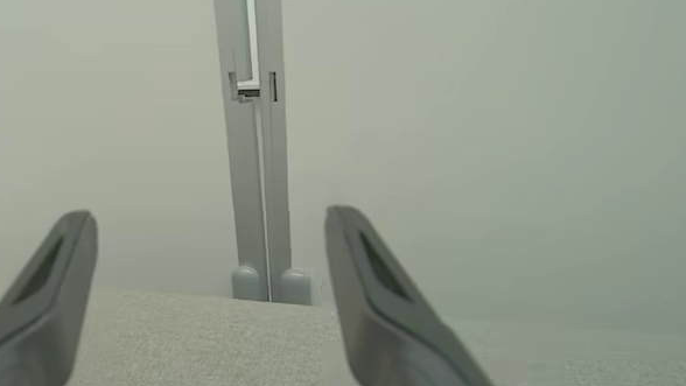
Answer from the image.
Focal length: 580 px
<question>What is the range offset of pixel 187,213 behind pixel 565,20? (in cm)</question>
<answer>12.5 centimeters</answer>
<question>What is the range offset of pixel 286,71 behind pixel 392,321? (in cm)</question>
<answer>59.5 centimeters</answer>
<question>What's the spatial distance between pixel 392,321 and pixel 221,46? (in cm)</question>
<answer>64.0 centimeters</answer>
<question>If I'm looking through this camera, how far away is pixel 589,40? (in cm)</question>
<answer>64.2 centimeters</answer>
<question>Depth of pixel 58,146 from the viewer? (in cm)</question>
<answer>74.6 centimeters</answer>
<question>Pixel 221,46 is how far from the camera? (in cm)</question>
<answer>67.8 centimeters</answer>
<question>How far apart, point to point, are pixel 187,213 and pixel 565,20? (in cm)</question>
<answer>48.4 centimeters</answer>
